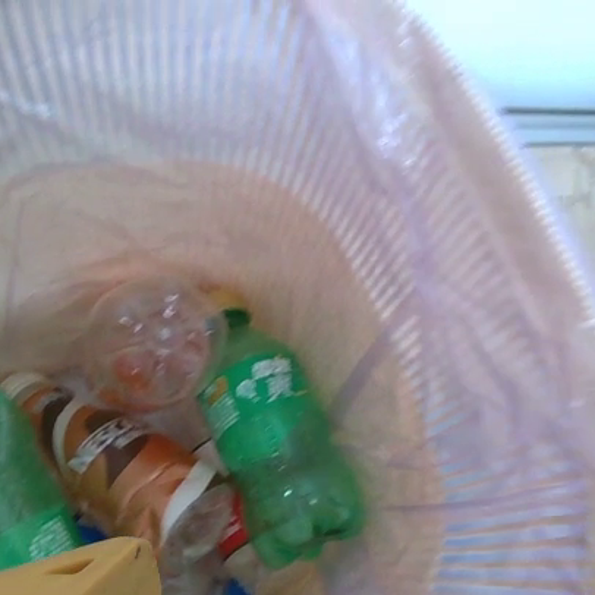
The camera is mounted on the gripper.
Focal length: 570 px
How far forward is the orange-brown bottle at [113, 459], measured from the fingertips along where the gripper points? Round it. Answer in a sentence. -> It's 17 centimetres.
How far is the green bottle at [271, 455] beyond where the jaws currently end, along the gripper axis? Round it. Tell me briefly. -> Estimated 16 centimetres.
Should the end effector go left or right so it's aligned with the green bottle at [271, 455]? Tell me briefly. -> Left!
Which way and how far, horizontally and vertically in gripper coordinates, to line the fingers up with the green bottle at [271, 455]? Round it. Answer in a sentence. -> To center the green bottle at [271, 455] on the tool axis, the gripper moves 5 centimetres left and 10 centimetres down.
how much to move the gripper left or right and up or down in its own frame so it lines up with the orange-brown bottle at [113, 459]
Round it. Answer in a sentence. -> It's 13 centimetres left and 11 centimetres down in the gripper's frame.
